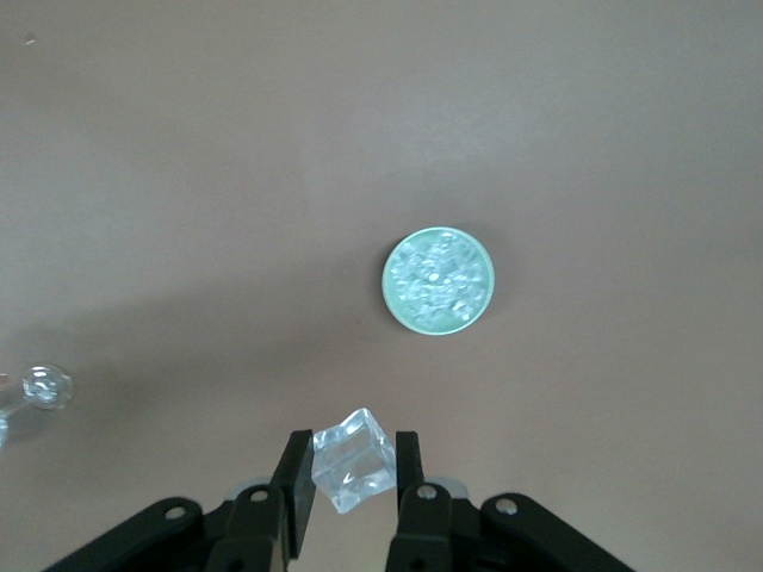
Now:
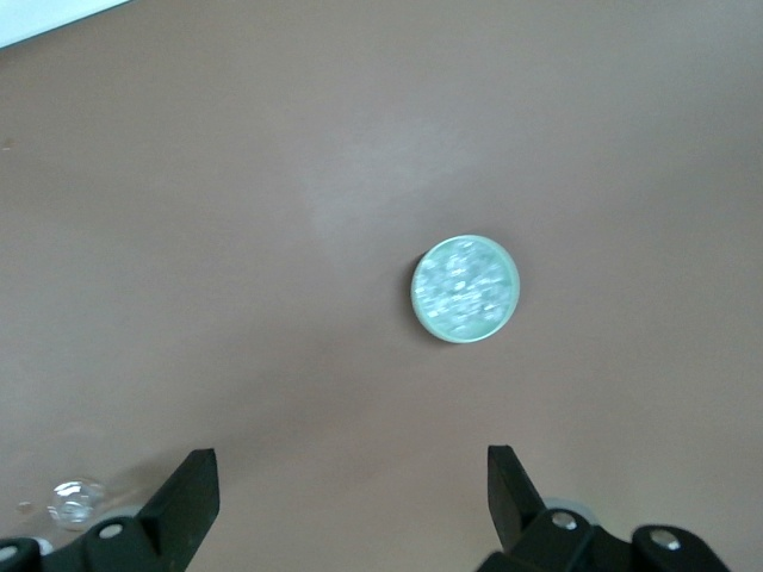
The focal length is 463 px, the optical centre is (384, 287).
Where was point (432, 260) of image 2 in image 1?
[411, 244]
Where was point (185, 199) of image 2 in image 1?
[186, 129]
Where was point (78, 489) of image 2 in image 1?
[47, 373]
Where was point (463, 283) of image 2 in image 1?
[438, 274]
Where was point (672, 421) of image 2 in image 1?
[626, 461]
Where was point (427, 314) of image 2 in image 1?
[396, 296]
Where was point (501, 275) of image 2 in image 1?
[478, 276]
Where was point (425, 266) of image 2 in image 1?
[403, 248]
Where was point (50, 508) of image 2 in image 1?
[25, 383]
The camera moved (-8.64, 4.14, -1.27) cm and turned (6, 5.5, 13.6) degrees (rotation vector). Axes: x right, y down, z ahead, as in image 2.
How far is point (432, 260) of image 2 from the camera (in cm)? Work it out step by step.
In image 1: (411, 244)
Lens distortion: small
With the camera's turn undone = (411, 244) rotated by (-6, -5.5, -13.6) degrees = (362, 292)
Disparity in x = 362 - 432 = -70 px
Pixels from centre = 362 - 384 = -22 px
Depth = (focal length × move right - pixels from centre × move ahead) / disparity = (463 × (-8.64) - (-22) × (-1.27)) / (-70) = (-4000.32 - 27.94) / (-70) = -4028.26 / (-70) = 57.5 cm
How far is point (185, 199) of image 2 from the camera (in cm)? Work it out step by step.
In image 1: (186, 129)
Lens distortion: small
With the camera's turn undone = (186, 129) rotated by (-6, -5.5, -13.6) degrees = (110, 231)
Disparity in x = 110 - 185 = -75 px
Pixels from centre = 110 - 384 = -274 px
Depth = (focal length × move right - pixels from centre × move ahead) / disparity = (463 × (-8.64) - (-274) × (-1.27)) / (-75) = (-4000.32 - 347.98) / (-75) = -4348.3 / (-75) = 58.0 cm
